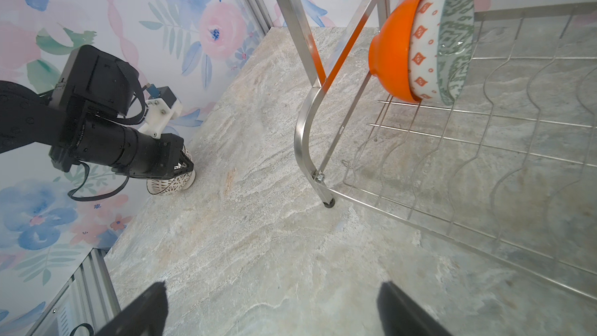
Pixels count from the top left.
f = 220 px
> Pushing the white patterned bowl @ column 434, row 54 rightward: does that bring it nearer the image centre?
a: no
b: yes
a
> Assuming x increases rightward, does the orange bowl @ column 390, row 44 have a smaller x-coordinate than the image's centre pixel?
a: no
b: yes
a
